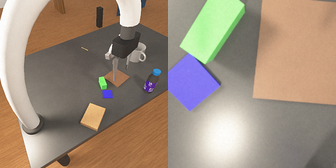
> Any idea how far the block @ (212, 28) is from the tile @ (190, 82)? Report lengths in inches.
2.7 inches
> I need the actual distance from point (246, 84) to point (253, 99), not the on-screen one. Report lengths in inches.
0.8 inches
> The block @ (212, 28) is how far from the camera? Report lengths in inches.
5.1 inches
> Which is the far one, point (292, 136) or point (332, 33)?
point (292, 136)
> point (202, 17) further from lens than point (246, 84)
nope
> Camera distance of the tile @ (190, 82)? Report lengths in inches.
6.7 inches
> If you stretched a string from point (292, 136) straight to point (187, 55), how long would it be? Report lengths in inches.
6.0 inches
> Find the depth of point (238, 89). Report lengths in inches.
7.0 inches
